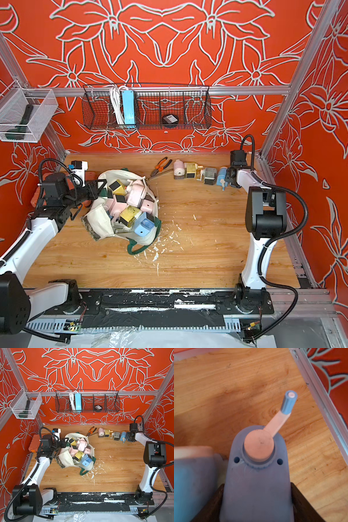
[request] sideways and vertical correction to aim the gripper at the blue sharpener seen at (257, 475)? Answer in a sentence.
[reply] I'd say 0.1 cm left and 2.0 cm up.
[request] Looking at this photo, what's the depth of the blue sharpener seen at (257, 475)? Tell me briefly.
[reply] Maybe 8.3 cm.
